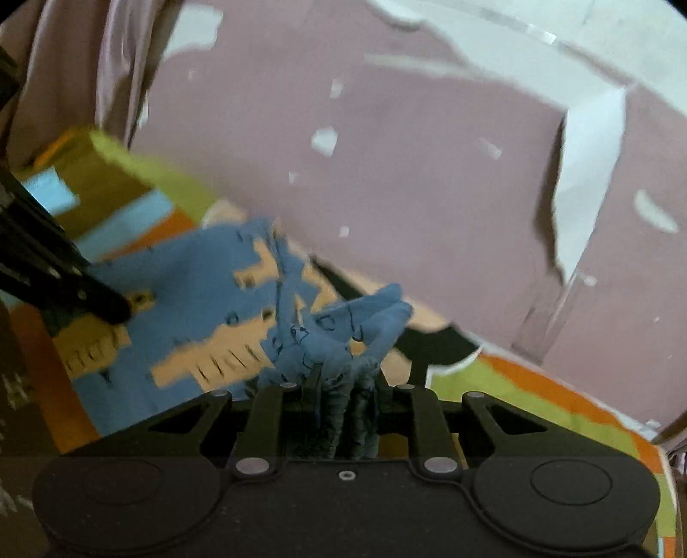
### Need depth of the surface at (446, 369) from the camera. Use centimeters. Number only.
24.8

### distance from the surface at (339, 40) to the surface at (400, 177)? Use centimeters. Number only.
15.4

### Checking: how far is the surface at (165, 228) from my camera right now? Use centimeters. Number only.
26.3

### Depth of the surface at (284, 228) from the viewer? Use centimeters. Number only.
35.5

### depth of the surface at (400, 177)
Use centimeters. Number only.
28.1

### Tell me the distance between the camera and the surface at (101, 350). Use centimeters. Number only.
15.0

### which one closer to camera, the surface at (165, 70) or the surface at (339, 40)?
surface at (339, 40)

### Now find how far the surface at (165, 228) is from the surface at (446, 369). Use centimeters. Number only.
28.0

